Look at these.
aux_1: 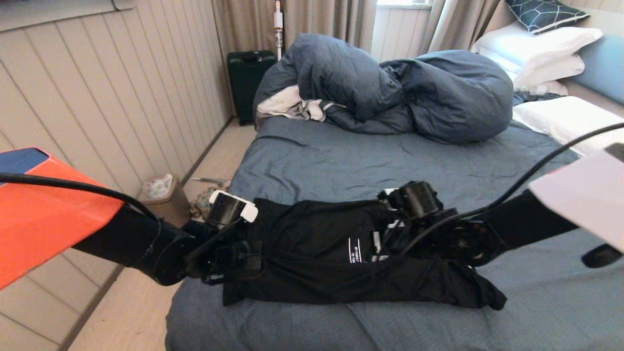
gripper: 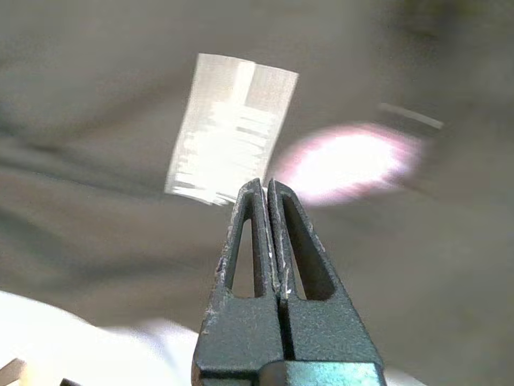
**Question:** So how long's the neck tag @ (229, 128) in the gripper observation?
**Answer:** 86 millimetres

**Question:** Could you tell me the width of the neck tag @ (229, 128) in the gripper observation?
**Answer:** 58 millimetres

